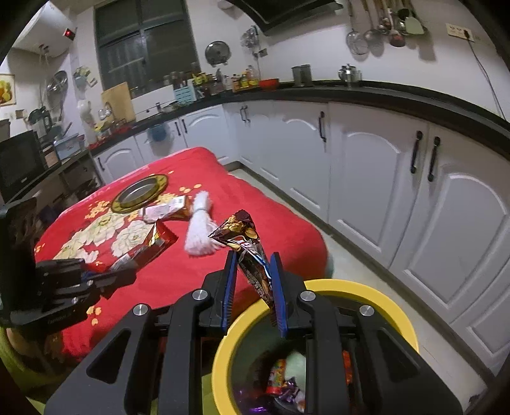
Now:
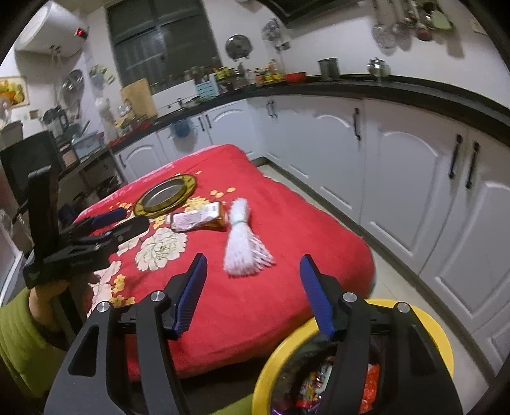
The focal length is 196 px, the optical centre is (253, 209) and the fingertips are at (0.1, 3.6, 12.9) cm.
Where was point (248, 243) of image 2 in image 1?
[205, 227]
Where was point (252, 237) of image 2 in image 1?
[209, 222]
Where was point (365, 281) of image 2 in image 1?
[317, 264]
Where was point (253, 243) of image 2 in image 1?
[211, 227]
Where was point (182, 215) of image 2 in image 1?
[153, 207]
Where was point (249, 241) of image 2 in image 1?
[206, 225]
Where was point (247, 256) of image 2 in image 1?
[204, 237]
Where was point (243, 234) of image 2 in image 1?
[201, 219]
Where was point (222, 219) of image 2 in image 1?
[186, 210]
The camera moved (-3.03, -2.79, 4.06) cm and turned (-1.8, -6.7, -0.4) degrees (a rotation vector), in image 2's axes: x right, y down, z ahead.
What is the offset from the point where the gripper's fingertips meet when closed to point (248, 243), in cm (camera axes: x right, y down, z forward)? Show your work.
Match in image 1: (205, 227)
Lens distortion: small
With the camera's turn undone = (205, 227) rotated by (1.8, 6.7, 0.4) degrees = (229, 220)
Parallax in y = 220 - 243 = -23 px
Pixels from centre = 220 - 209 = 11 px
Depth = (focal length * move down - pixels from centre * move ahead) / parallax = (196 * (-2.79) - 11 * 4.06) / (-23) = (-546.84 - 44.66) / (-23) = -591.5 / (-23) = 25.7 cm
Right of the camera = (x - centre x) * depth / focal length = (248 - 253) * 25.7 / 196 = -0.7 cm
Down from the camera = (y - centre y) * depth / focal length = (243 - 209) * 25.7 / 196 = 4.5 cm
From the fingertips = (right, down, depth) - fingertips = (-0.7, 4.5, 25.7) - (0.1, 3.6, 12.9) = (-0.8, 0.9, 12.8) cm
Would the fingertips close on that exact spot? no
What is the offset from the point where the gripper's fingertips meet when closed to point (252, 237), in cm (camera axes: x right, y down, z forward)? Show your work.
Match in image 1: (209, 222)
Lens distortion: small
With the camera's turn undone = (209, 222) rotated by (1.8, 6.7, 0.4) degrees = (233, 215)
Parallax in y = 215 - 237 = -22 px
Pixels from centre = 215 - 209 = 6 px
Depth = (focal length * move down - pixels from centre * move ahead) / parallax = (196 * (-2.79) - 6 * 4.06) / (-22) = (-546.84 - 24.36) / (-22) = -571.2 / (-22) = 26.0 cm
Right of the camera = (x - centre x) * depth / focal length = (252 - 253) * 26.0 / 196 = -0.1 cm
Down from the camera = (y - centre y) * depth / focal length = (237 - 209) * 26.0 / 196 = 3.7 cm
From the fingertips = (right, down, depth) - fingertips = (-0.1, 3.7, 26.0) - (0.1, 3.6, 12.9) = (-0.2, 0.1, 13.1) cm
Would the fingertips close on that exact spot? no
